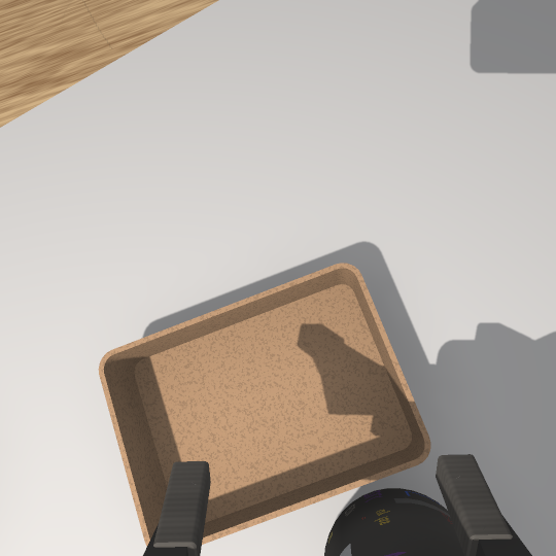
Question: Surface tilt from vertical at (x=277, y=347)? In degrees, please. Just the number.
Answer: 90

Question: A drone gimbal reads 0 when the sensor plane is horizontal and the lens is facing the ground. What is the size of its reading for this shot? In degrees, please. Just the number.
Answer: 14

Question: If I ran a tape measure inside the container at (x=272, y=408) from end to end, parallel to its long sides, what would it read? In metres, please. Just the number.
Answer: 0.118

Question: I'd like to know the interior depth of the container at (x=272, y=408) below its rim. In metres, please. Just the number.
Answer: 0.036

